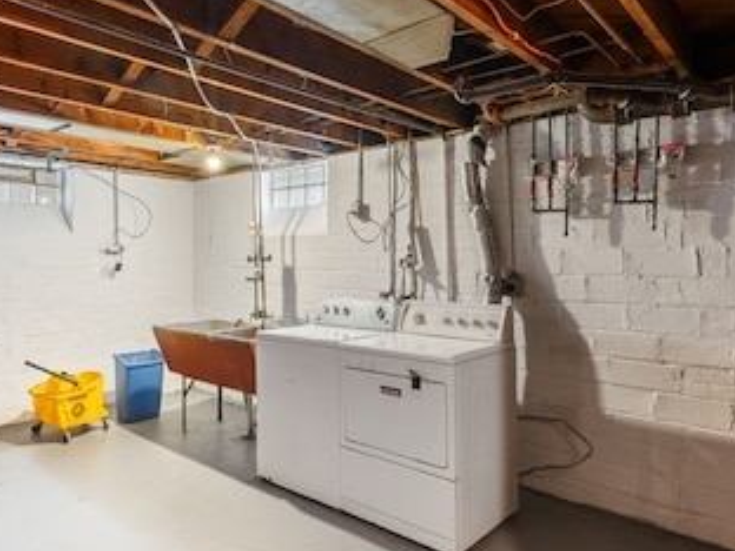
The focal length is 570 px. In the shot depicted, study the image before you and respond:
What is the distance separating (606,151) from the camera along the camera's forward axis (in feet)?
10.1

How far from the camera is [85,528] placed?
2710 mm

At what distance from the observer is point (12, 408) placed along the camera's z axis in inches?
169

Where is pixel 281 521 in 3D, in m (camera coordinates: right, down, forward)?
(-0.46, 1.28, 2.89)

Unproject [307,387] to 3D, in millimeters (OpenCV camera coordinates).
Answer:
(-350, 624, 3121)

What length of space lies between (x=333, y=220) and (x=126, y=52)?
90.0 inches

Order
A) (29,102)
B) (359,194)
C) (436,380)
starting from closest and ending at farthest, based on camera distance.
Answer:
(436,380), (29,102), (359,194)

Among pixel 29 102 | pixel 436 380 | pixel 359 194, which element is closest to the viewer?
pixel 436 380

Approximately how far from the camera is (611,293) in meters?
3.08

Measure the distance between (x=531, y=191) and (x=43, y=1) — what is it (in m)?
2.49

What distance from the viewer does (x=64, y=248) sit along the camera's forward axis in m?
4.64

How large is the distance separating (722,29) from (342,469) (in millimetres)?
2748

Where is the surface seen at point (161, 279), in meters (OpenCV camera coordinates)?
(-2.01, 0.04, 5.33)

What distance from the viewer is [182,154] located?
453cm

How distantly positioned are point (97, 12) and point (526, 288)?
255 centimetres

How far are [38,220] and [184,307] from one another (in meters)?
1.58

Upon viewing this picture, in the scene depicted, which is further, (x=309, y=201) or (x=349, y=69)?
(x=309, y=201)

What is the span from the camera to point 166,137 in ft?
12.5

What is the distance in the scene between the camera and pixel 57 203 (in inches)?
180

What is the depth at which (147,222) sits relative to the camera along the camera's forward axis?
17.0ft

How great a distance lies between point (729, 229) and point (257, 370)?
8.34 ft

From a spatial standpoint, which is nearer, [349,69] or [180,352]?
[349,69]

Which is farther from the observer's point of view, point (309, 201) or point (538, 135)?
point (309, 201)
